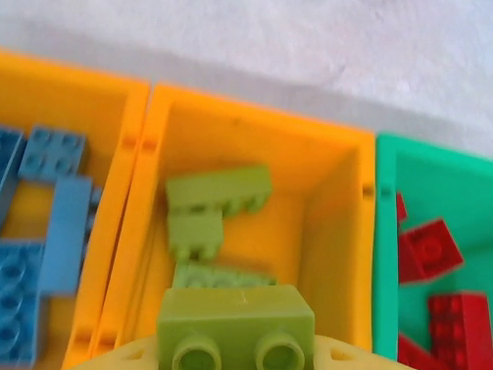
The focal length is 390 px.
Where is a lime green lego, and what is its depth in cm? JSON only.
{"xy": [235, 354], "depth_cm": 7.0}
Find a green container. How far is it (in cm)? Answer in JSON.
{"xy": [386, 261], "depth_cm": 18.8}
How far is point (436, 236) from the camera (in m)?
0.241
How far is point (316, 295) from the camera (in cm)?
22.1
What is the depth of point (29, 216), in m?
0.234
